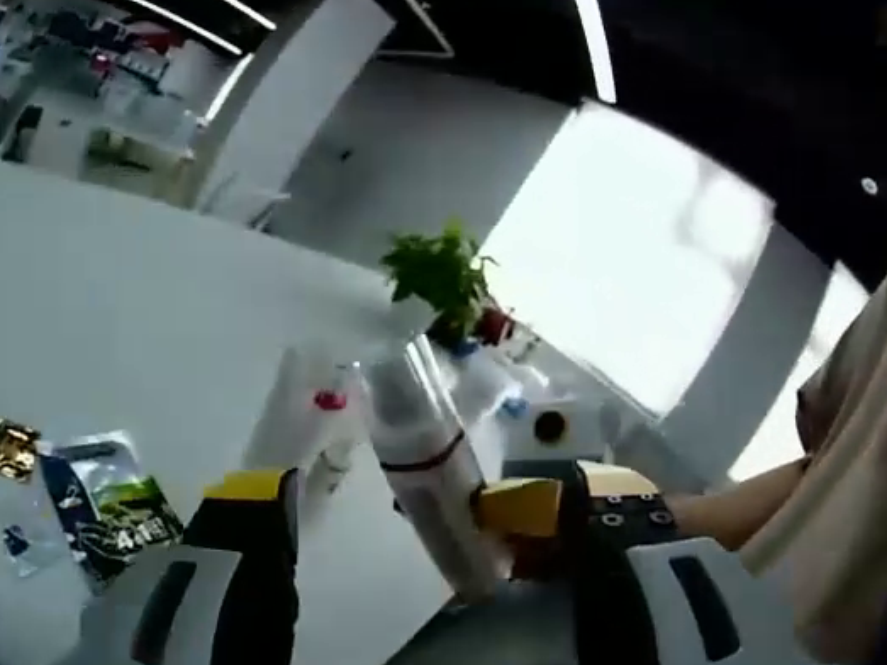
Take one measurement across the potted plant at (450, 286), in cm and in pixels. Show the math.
Real span ≈ 37.1 cm
Edges: (398, 234), (480, 316)
Span in pixels = sqrt((480 - 398)^2 + (316 - 234)^2) = 116 px
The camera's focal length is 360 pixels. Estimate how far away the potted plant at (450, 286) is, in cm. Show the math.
Distance from the camera = focal length * real span / span in pixels = 360 * 37.1 / 116 = 115.1 cm
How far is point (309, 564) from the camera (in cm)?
27.7
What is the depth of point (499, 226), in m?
2.57
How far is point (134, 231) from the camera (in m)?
0.61
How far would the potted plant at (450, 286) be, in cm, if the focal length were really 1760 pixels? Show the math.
Distance from the camera = focal length * real span / span in pixels = 1760 * 37.1 / 116 = 562.9 cm
